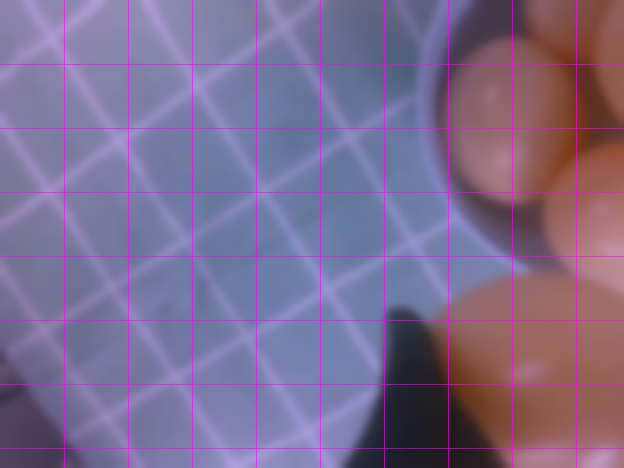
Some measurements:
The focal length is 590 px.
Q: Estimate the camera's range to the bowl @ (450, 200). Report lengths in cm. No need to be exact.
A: 18 centimeters
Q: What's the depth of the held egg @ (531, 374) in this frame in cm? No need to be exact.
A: 10 centimeters
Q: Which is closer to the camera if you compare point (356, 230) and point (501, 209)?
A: point (501, 209)
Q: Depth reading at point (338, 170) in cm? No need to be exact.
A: 23 centimeters
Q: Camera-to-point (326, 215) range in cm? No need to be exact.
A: 23 centimeters
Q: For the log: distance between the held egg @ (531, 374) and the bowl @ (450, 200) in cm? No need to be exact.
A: 9 centimeters
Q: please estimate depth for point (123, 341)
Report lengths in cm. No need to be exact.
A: 26 centimeters
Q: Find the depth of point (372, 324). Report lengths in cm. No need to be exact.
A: 24 centimeters
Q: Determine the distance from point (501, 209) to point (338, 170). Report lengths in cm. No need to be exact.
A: 6 centimeters
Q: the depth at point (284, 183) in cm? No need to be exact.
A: 23 centimeters
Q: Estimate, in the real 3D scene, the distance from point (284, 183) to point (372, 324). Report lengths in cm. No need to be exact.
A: 7 centimeters
